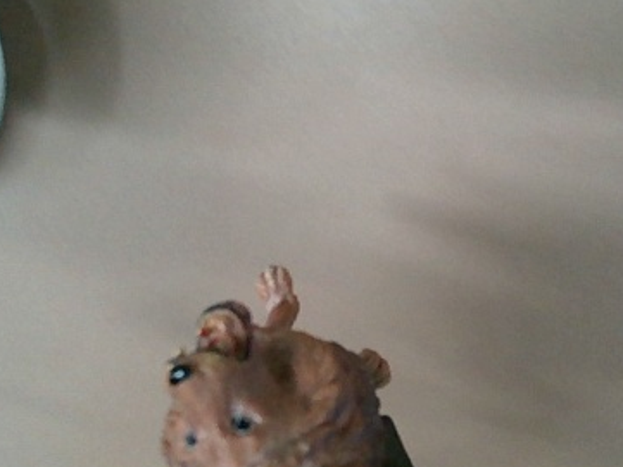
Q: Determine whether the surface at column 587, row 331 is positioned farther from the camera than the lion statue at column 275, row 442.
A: Yes.
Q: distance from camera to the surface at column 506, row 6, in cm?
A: 21.0
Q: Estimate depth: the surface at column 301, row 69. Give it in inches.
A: 9.3
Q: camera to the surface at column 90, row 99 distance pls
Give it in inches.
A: 10.4
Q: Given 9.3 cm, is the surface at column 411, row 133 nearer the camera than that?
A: No.
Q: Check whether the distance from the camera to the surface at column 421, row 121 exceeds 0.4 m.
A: No.
